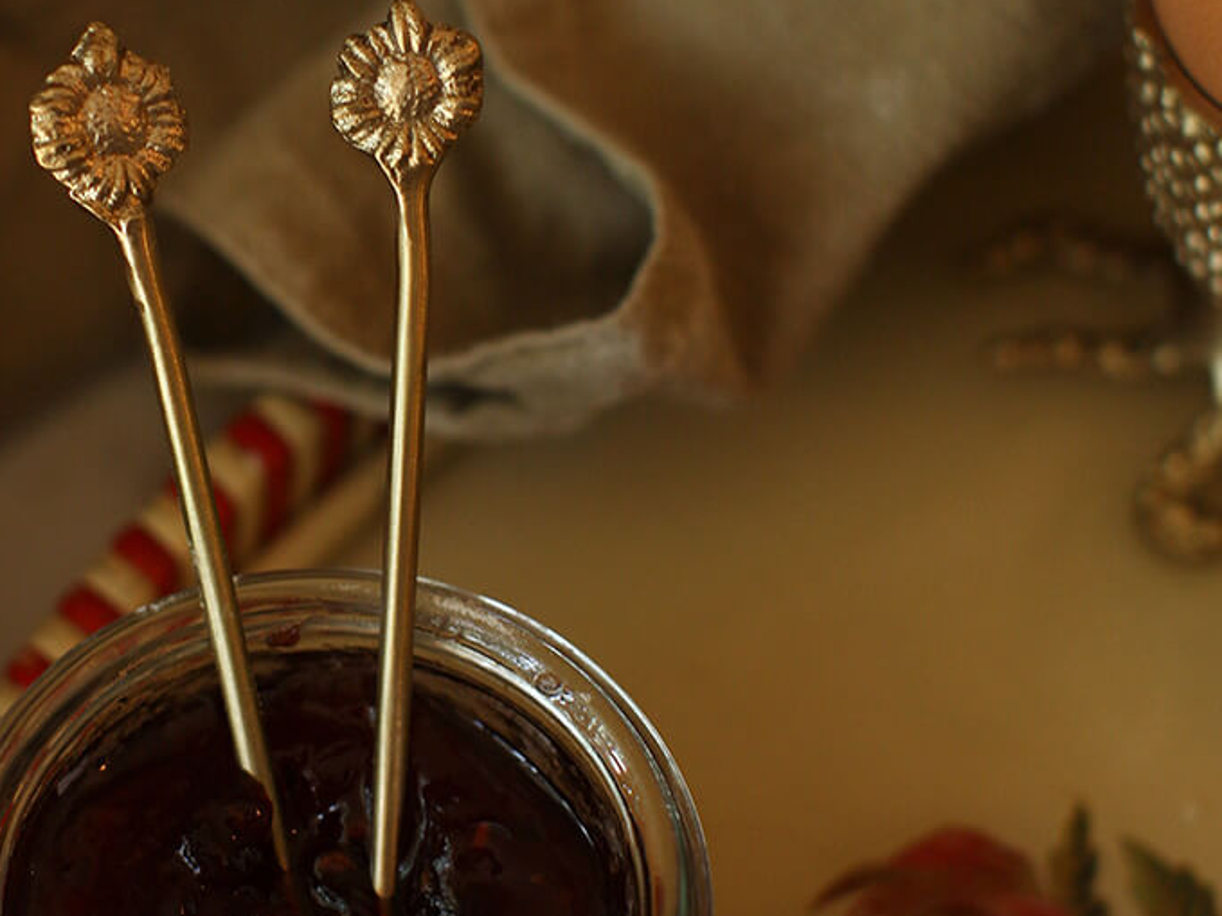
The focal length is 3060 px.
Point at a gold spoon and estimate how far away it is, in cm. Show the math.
Pixel: (409, 144)
Edge pixels: (389, 897), (409, 2)
Apparent span = sqrt((409 - 389)^2 + (897 - 2)^2) = 895 px
Physical span: about 9.6 cm
Depth = focal length * physical span / apparent span = 3060 * 9.6 / 895 = 32.8 cm
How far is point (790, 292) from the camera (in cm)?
42.8
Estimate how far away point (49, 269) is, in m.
0.491
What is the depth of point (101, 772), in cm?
36.3
